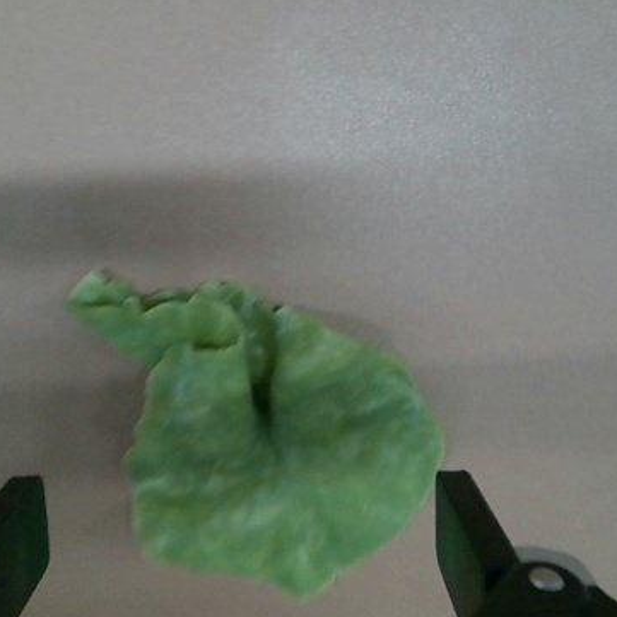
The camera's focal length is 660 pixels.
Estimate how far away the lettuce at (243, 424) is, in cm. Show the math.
Real size ≈ 9.8 cm
Opposite edges: (206, 569), (273, 308)
Apparent size = sqrt((273 - 206)^2 + (569 - 308)^2) = 269 px
Distance = focal length * real size / apparent size = 660 * 9.8 / 269 = 24.0 cm
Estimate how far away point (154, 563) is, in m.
0.243
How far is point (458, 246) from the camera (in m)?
0.232
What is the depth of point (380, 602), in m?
0.246
